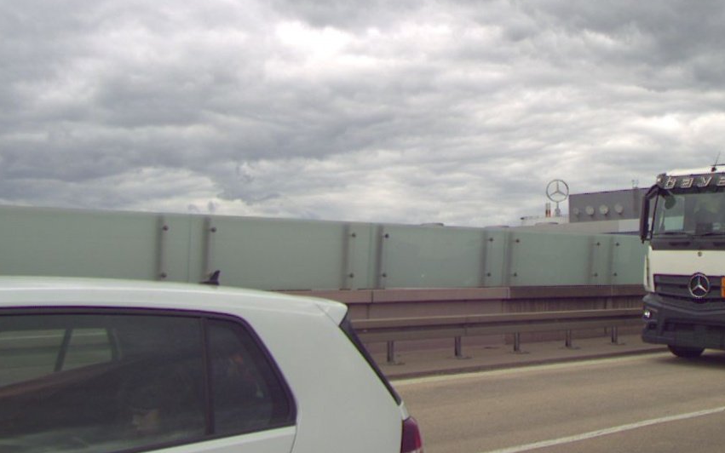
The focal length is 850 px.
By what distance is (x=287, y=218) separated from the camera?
40.4 feet

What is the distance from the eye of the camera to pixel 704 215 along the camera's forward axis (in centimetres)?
1379

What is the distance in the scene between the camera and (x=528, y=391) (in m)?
9.56

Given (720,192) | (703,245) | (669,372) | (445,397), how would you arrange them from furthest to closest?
1. (720,192)
2. (703,245)
3. (669,372)
4. (445,397)

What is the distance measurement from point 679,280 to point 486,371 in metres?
3.63

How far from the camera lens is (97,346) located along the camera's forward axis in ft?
10.1

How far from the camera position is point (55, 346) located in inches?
99.6

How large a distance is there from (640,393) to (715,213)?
5.27 meters

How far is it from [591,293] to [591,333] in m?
0.76

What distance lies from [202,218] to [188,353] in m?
8.30

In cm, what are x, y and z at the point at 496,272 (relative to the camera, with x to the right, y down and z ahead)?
(242, 78, 1493)

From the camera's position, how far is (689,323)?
1263cm

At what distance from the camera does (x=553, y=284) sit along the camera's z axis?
51.0 ft

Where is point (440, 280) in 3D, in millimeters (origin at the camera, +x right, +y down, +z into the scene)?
(1341, 885, 14143)

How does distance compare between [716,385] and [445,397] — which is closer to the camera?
[445,397]

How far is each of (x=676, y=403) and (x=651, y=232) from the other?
5.33 m

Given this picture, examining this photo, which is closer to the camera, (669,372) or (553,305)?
(669,372)

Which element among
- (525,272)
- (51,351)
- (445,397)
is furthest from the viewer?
(525,272)

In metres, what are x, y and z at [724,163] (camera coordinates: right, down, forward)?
(5.51, -0.92, 12.53)

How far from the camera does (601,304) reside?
653 inches

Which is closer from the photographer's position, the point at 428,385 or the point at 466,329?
the point at 428,385

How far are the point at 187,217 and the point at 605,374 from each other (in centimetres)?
596

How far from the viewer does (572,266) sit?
16.1m
